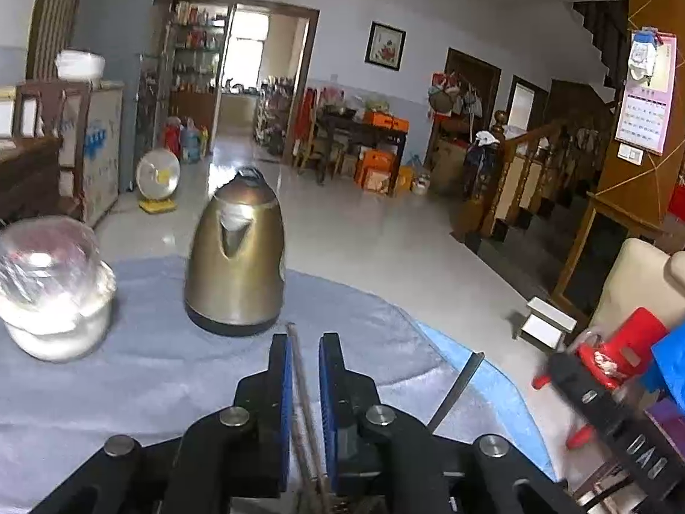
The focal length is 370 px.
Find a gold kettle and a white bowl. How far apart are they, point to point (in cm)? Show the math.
Gold kettle: at (236, 261), depth ≈ 49.5 cm
White bowl: at (72, 342), depth ≈ 39.1 cm
Difference across the image ≈ 22.4 cm
Depth difference = 49.5 − 39.1 = 10.4 cm
Straight-line distance = √(difference across the image² + depth difference²) = √(22.4² + 10.4²) = 24.7 cm
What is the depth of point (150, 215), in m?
2.431
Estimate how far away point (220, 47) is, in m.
3.948
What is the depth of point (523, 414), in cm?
43.8
